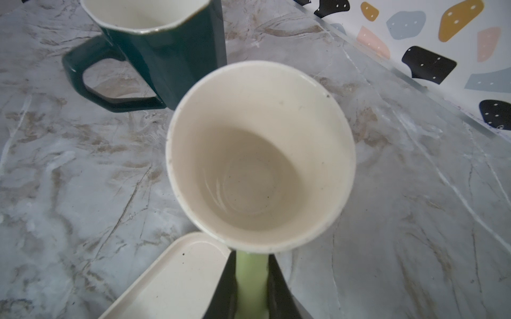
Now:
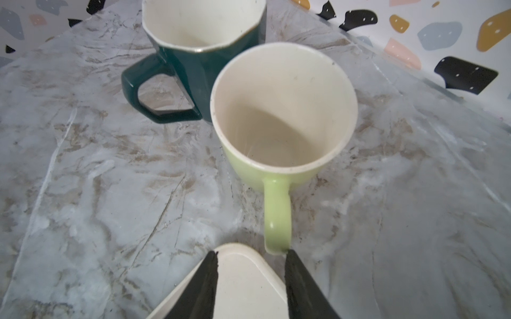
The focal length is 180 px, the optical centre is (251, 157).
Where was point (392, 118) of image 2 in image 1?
[359, 107]
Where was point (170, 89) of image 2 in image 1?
[135, 76]
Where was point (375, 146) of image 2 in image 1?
hidden
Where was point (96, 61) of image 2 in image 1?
[53, 43]
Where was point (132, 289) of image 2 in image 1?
[96, 281]
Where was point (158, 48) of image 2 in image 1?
[99, 28]
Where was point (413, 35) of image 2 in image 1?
[382, 23]
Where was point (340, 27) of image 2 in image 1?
[315, 13]
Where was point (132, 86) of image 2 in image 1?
[74, 72]
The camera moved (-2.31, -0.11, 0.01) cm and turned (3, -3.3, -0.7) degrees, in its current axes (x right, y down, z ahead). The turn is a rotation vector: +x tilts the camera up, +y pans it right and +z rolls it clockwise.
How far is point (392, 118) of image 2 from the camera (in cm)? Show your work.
Same point in image 1: (359, 107)
Lens distortion: small
Without the rotation = (359, 107) rotated by (-3, 3.3, 0.7) degrees = (373, 117)
Shift in x = 373 - 392 = -19 px
Pixels from centre = 373 - 251 = 122 px
Depth = (focal length * move right - pixels from centre * move ahead) / shift = (180 * (-2.31) - 122 * 0.01) / (-19) = (-415.8 - 1.22) / (-19) = -417.02 / (-19) = 21.9 cm
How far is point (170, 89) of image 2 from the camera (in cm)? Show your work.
Same point in image 1: (135, 76)
Lens distortion: small
Without the rotation = (135, 76) rotated by (-3, 3.3, 0.7) degrees = (152, 88)
Shift in x = 152 - 170 = -18 px
Pixels from centre = 152 - 251 = -99 px
Depth = (focal length * move right - pixels from centre * move ahead) / shift = (180 * (-2.31) - (-99) * 0.01) / (-18) = (-415.8 - (-0.99)) / (-18) = -414.81 / (-18) = 23.0 cm
